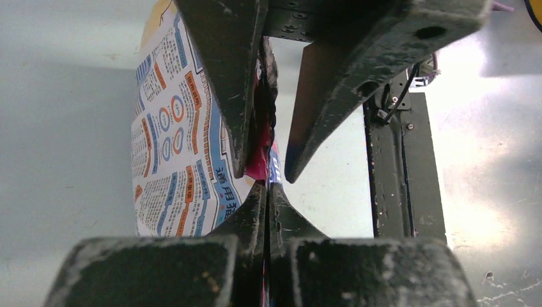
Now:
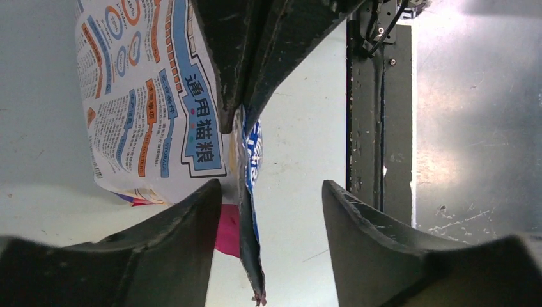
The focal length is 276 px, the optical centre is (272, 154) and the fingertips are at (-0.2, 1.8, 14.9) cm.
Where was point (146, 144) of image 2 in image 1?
[183, 220]
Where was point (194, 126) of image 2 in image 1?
[224, 208]
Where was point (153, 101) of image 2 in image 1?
[191, 183]
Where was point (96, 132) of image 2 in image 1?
[142, 207]
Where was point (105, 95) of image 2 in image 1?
[151, 175]
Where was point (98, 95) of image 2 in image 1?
[146, 175]
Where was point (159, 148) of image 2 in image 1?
[193, 225]
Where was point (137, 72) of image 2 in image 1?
[179, 159]
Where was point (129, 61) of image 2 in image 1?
[173, 150]
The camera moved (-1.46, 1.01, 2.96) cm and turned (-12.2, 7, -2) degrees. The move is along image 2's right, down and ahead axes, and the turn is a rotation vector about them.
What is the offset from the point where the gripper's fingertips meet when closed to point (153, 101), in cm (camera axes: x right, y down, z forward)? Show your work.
In image 1: (191, 183)
Lens distortion: small
With the camera's turn undone = (191, 183) rotated by (12.2, -7, 2) degrees = (153, 120)
Disparity in y = 120 - 101 = 19 px
Pixels from centre = 120 - 154 = -34 px
Depth = (focal length * move down - pixels from centre * move ahead) / disparity = (276 * 1.01 - (-34) * 2.96) / 19 = (278.76 - (-100.64)) / 19 = 379.4 / 19 = 20.0 cm
Right of the camera: about -8.8 cm
Down from the camera: about -3.9 cm
Offset = (right, down, depth) - fingertips = (-8.8, -3.9, 20.0) - (-0.2, 1.8, 14.9) = (-8.6, -5.7, 5.1) cm
Would closing now pinch that exact spot? no
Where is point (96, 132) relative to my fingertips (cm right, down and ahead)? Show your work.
In image 1: (142, 207)
Lens distortion: small
With the camera's turn undone = (142, 207) rotated by (12.2, -7, 2) degrees = (100, 144)
Disparity in y = 144 - 132 = 12 px
Pixels from centre = 144 - 154 = -10 px
Depth = (focal length * move down - pixels from centre * move ahead) / disparity = (276 * 1.01 - (-10) * 2.96) / 12 = (278.76 - (-29.6)) / 12 = 308.36 / 12 = 25.7 cm
Right of the camera: about -16.6 cm
Down from the camera: about -2.0 cm
Offset = (right, down, depth) - fingertips = (-16.6, -2.0, 25.7) - (-0.2, 1.8, 14.9) = (-16.4, -3.8, 10.8) cm
Would closing now pinch that exact spot? no
